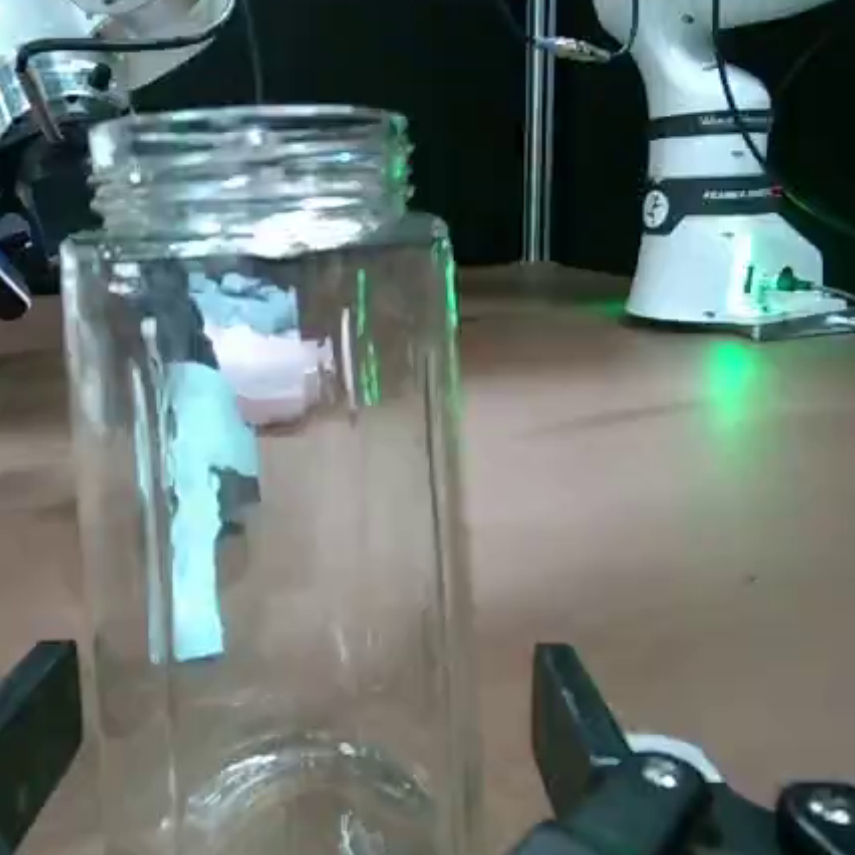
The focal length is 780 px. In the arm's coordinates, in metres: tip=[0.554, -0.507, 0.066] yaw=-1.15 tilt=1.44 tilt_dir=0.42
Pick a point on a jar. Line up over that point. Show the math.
Jar: at (259, 488)
Spot straight below the gripper: (311, 652)
Offset right in the image ≈ -0.004 m
Offset up in the image ≈ -0.023 m (measured in the arm's xy plane; from this camera angle, the point appears above the landing spot)
Image right, in the arm's axes = (cos(yaw), sin(yaw)) = (cos(-1.15), sin(-1.15)) = (0.408, -0.913)
Image up, in the arm's axes = (-sin(yaw), cos(yaw)) = (0.913, 0.408)
Move = offset right × image right + offset up × image up = -0.004 × (0.408, -0.913) + (-0.023) × (0.913, 0.408) = (-0.023, -0.006) m
Goal = tip + move = (0.554, -0.507) + (-0.023, -0.006) = (0.531, -0.513) m
Distance to move = √((-0.023)² + (-0.006)²) = 0.024 m
Lined up before moving (within 0.02 m)? 0.024 ≥ 0.02, so no
